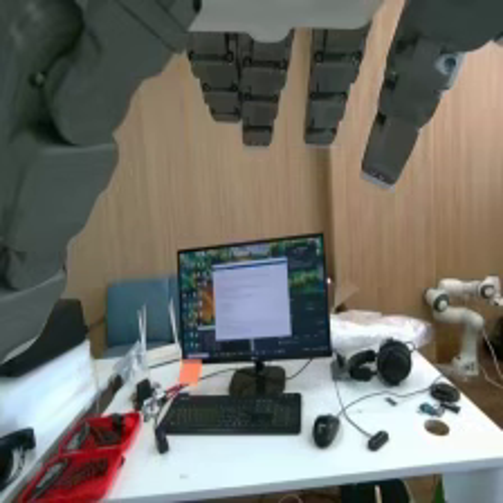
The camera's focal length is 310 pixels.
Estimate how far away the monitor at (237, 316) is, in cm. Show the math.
True size ≈ 52.8 cm
Opposite edges: (181, 321), (327, 309)
Size in the image = √((327 − 181)² + (321 − 309)²) = 146 px
Depth = focal length × true size / size in the image = 310 × 52.8 / 146 = 112.1 cm
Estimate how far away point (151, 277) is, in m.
2.76
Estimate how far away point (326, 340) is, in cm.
104.9
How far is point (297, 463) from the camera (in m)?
0.77
